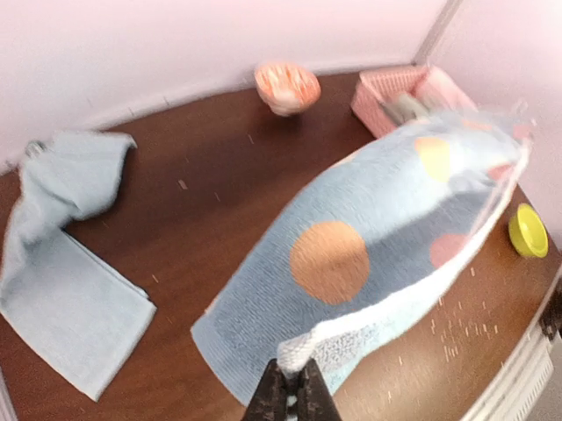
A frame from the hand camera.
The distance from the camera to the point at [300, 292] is 11.9 centimetres.
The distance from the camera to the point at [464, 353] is 38.1 centimetres.
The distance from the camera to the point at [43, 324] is 27.1 centimetres.
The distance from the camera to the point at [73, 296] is 29.9 centimetres.
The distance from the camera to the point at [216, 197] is 41.3 centimetres.
